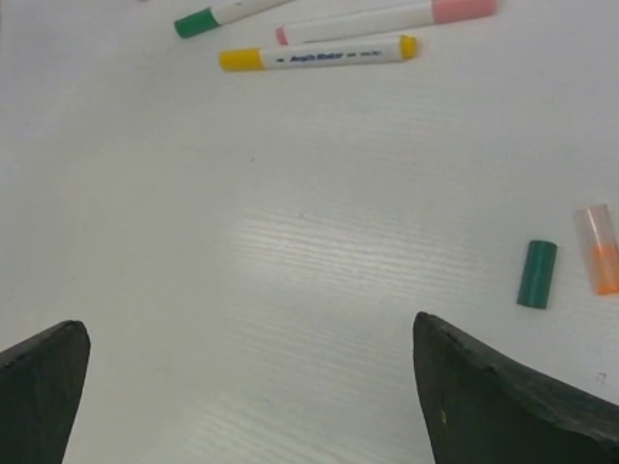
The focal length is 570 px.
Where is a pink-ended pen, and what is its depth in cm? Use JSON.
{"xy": [479, 3], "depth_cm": 27.9}
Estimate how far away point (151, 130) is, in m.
0.38
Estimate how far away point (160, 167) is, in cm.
37.0
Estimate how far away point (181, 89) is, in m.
0.37
